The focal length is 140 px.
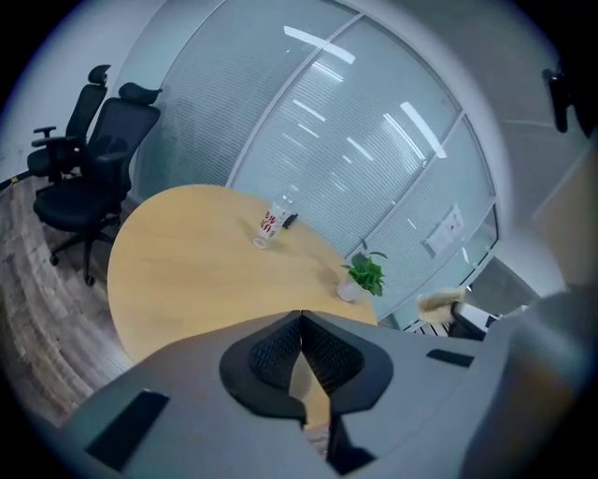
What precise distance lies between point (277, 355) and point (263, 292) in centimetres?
29.2

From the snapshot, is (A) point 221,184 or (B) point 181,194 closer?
(B) point 181,194

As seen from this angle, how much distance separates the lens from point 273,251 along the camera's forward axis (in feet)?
1.67

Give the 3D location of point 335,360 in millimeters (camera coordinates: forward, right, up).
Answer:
(65, 21, -69)

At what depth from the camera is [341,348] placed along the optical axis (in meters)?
0.06

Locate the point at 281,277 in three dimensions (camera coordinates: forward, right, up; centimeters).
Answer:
(43.1, -5.4, -11.5)

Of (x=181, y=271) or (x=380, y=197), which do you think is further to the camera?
(x=380, y=197)

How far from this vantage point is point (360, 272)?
46.7cm

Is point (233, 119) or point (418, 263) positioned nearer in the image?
point (233, 119)

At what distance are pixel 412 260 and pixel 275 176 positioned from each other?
1.40 meters

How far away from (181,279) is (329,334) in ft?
1.01

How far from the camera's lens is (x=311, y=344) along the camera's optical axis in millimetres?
89

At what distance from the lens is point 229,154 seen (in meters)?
0.87

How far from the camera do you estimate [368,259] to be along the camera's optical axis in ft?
1.71

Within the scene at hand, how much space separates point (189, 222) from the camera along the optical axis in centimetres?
35.7

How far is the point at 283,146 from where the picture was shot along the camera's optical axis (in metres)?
0.83

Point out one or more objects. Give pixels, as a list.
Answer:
- scrubber (441,301)

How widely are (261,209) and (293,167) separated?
0.39 metres
